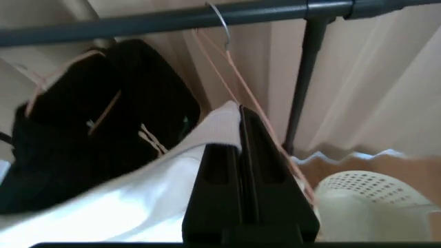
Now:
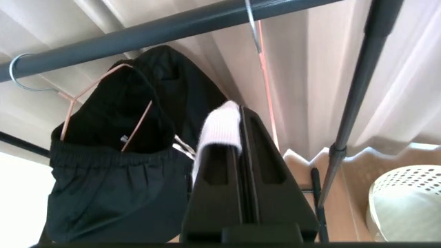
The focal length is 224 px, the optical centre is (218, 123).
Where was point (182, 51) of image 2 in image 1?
[154, 46]
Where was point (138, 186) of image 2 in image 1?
[102, 170]
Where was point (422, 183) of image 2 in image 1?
[358, 187]
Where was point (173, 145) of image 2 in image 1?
[139, 133]
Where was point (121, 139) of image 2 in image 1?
[87, 123]
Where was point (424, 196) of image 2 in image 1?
[359, 199]
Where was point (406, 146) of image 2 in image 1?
[347, 153]
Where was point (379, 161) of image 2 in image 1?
[325, 165]
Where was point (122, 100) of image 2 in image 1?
[91, 86]
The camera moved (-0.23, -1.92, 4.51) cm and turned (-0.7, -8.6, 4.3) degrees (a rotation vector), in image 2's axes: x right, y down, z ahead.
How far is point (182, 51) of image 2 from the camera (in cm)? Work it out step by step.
In image 1: (154, 46)
Lens distortion: small
With the camera's turn undone = (154, 46) rotated by (0.7, 8.6, -4.3) degrees = (183, 49)
Parallax in y = 49 − 51 = -2 px, too small to triangulate
Depth ≈ 56.8 cm
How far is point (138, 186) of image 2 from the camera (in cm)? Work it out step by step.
In image 1: (102, 170)
Lens distortion: small
With the camera's turn undone = (102, 170) rotated by (0.7, 8.6, -4.3) degrees = (145, 171)
Parallax in y = 171 − 186 = -15 px
Pixels from centre = 171 − 123 = 48 px
Depth = (focal length × move down − pixels from centre × move ahead) / parallax = (224 × (-1.92) − 48 × 4.51) / (-15) = (-430.08 − 216.48) / (-15) = -646.56 / (-15) = 43.1 cm
